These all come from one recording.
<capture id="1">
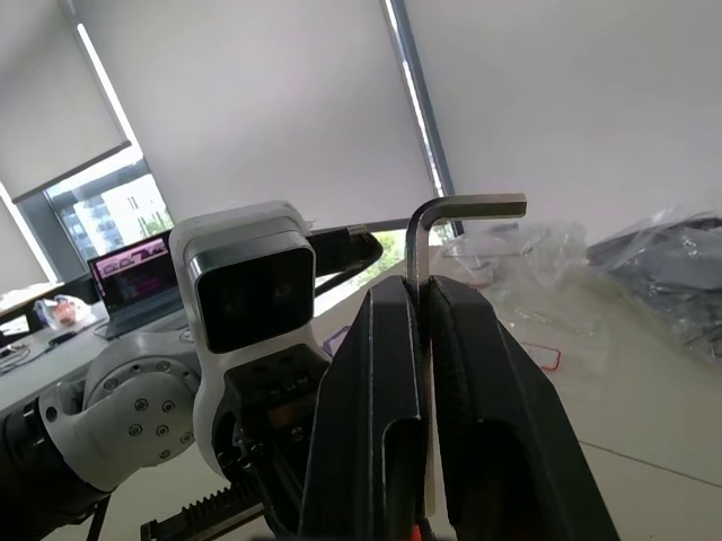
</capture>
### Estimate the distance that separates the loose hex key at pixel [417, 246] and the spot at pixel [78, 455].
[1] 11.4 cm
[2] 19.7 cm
2

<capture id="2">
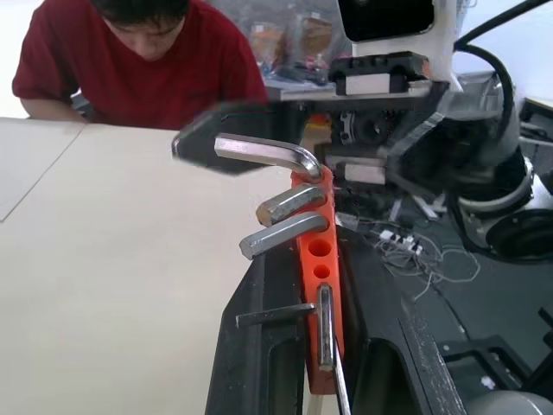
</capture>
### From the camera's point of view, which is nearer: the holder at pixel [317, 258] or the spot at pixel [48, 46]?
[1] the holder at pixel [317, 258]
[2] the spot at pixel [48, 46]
1

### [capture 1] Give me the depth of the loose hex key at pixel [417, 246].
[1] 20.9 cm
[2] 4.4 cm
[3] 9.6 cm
3

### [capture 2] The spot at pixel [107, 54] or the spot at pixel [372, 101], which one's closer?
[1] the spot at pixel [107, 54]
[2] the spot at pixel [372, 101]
2

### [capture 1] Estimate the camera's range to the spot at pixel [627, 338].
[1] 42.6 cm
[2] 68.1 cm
1

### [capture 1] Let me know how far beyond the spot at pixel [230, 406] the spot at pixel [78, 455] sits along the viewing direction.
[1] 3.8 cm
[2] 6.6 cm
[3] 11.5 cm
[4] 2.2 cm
1

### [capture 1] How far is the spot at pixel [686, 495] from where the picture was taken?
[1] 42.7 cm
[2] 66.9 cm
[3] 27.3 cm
3

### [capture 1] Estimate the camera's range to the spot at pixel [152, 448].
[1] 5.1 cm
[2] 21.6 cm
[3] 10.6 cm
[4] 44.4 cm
2

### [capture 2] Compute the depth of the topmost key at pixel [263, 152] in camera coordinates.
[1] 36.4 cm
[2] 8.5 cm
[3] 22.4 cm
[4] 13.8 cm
2

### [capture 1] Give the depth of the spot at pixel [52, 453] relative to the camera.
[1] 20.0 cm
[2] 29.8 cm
1

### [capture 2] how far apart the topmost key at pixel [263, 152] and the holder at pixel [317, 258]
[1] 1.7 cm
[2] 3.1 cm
2

